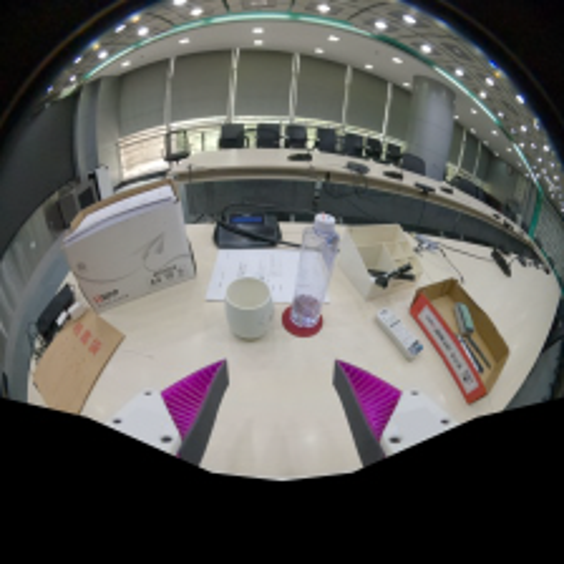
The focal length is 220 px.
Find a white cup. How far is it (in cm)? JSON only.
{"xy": [250, 310], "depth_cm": 36.1}
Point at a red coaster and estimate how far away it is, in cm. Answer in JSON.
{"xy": [298, 331], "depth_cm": 45.1}
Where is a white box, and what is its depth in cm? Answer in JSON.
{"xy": [134, 242], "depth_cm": 38.5}
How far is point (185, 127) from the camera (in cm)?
344.1
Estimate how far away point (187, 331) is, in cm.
42.7
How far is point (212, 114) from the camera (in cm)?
344.4
